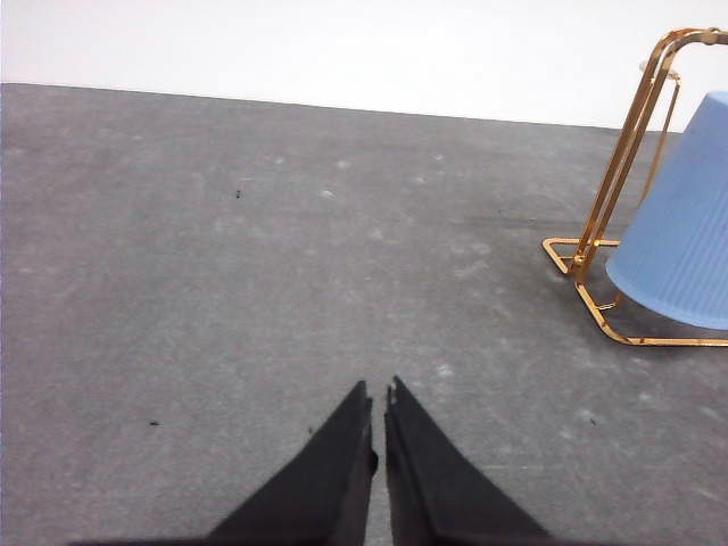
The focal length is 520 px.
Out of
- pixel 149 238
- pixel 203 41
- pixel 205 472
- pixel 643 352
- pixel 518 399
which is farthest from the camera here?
pixel 203 41

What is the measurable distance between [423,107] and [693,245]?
489mm

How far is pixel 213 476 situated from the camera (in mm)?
226

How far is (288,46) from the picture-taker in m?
0.648

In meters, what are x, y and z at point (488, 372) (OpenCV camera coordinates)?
(0.063, 0.058, 0.298)

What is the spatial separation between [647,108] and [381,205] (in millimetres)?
223

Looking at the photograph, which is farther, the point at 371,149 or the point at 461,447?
the point at 371,149

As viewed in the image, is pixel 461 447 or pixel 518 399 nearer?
pixel 461 447

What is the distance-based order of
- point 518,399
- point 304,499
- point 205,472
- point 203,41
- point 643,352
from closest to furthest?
point 304,499 → point 205,472 → point 518,399 → point 643,352 → point 203,41

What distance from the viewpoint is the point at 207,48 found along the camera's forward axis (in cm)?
64.3

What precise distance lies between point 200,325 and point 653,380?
26.9 centimetres

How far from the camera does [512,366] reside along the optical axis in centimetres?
30.4

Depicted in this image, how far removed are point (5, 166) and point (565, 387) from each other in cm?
48.5

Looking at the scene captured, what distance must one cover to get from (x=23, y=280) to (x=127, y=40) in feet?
1.406

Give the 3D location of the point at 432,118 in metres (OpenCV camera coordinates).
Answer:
(0.073, -0.207, 0.698)

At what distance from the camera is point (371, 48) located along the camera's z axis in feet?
2.152

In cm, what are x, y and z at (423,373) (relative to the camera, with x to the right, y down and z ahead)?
(2.5, 5.7, 29.2)

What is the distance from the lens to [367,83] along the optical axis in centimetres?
68.0

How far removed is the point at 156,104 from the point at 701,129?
0.585 m

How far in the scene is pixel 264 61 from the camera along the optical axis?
0.656 metres

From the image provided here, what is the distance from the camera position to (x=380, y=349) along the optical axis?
30.5cm

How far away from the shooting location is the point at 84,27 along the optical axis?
24.40 inches

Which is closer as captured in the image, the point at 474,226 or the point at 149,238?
the point at 149,238
